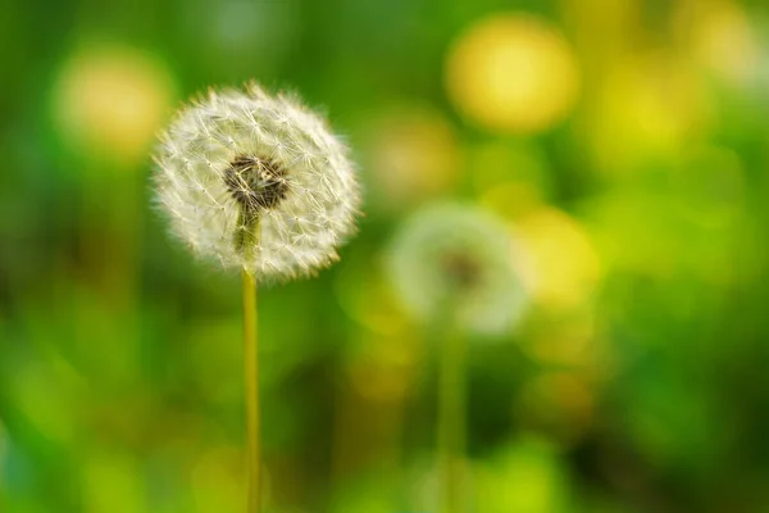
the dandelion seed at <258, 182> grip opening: 4.3 cm
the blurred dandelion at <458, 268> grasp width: 4.1 cm
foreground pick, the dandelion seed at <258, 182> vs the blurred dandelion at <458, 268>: the dandelion seed
